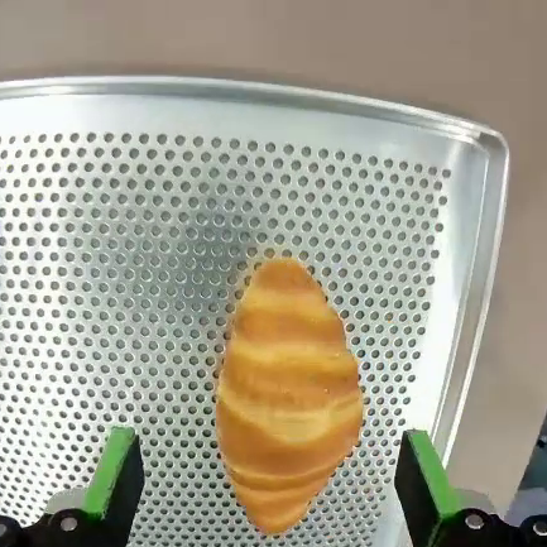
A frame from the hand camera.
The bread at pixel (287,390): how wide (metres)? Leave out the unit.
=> 0.064
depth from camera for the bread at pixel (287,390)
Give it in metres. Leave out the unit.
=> 0.184
